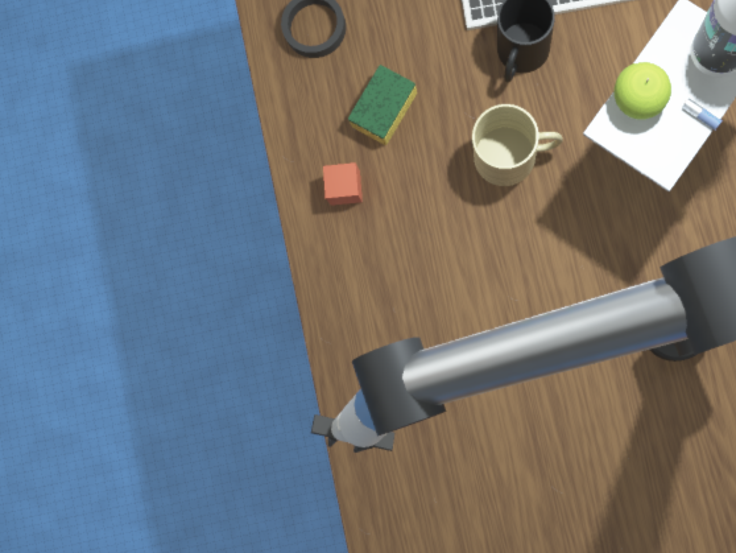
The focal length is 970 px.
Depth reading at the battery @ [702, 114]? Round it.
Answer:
1.2 m.
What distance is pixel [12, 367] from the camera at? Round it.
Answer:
2.4 m.
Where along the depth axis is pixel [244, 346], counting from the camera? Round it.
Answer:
2.3 m.
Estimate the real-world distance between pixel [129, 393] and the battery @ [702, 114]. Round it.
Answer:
1.6 m.
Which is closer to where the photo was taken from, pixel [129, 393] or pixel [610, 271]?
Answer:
Pixel [610, 271].
